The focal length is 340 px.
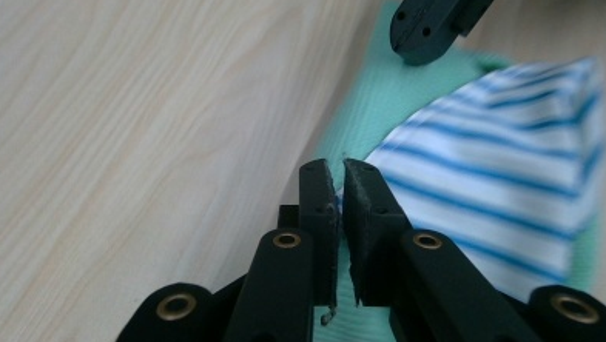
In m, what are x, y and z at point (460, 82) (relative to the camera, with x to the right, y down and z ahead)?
(0.085, -0.048, 0.178)

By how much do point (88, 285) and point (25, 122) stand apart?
0.10 metres

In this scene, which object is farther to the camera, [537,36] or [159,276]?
[537,36]

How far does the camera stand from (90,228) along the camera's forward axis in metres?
0.16

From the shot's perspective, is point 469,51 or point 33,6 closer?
point 469,51

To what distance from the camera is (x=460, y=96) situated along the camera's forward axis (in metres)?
0.17

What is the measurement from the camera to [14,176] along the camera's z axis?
17.5 centimetres

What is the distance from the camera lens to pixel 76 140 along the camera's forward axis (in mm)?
181

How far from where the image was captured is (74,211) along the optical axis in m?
0.17

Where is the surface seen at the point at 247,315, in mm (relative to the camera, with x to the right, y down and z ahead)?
(-9, 22, 52)

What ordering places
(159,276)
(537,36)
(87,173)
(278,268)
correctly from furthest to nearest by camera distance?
1. (537,36)
2. (87,173)
3. (159,276)
4. (278,268)

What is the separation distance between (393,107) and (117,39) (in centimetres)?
17.4

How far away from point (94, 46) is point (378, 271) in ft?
0.72

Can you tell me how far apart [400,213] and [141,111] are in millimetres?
164

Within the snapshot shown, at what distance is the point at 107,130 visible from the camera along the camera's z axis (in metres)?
0.18

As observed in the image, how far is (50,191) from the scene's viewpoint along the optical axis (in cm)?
17.1

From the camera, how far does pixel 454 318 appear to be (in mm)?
50
